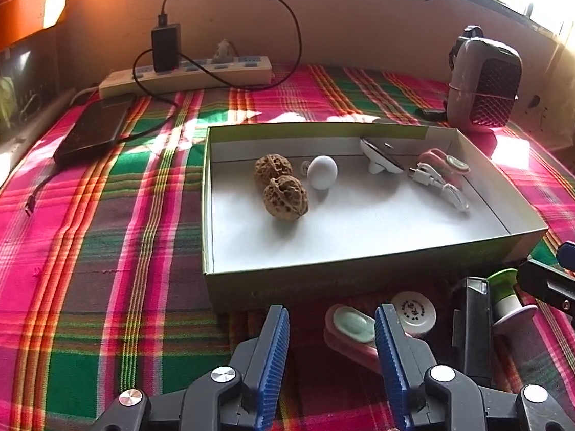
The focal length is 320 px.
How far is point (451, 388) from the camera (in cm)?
7.0
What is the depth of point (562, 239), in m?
0.258
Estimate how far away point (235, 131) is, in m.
0.237
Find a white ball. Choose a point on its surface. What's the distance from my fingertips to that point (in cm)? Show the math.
Where the fingertips would meet: pixel (329, 315), depth ≈ 13.1 cm
White ball: pixel (323, 171), depth ≈ 23.1 cm
Ahead = object depth - fingertip depth = 23.1 - 13.1 = 10.0 cm
Right of the fingertips ≈ -0.5 cm
Down from the fingertips ≈ -8.1 cm
Total distance = sqrt(ahead^2 + right^2 + down^2) = sqrt(10.0^2 + (-0.5)^2 + (-8.1)^2) = 12.9 cm
